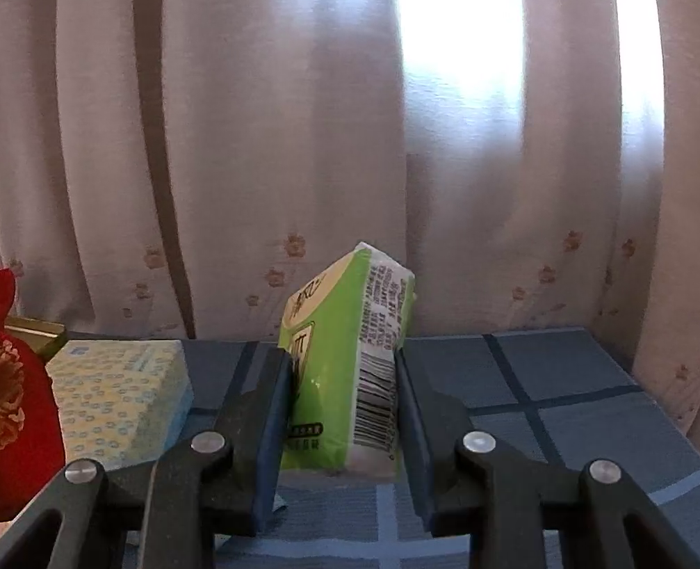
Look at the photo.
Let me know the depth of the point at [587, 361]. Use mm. 316 mm
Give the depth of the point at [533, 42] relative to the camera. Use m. 0.267 m
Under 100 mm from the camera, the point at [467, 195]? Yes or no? no
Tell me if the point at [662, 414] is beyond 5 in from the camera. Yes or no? yes
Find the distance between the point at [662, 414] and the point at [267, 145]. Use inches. 14.0 in
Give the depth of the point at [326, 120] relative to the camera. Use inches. 11.5 in
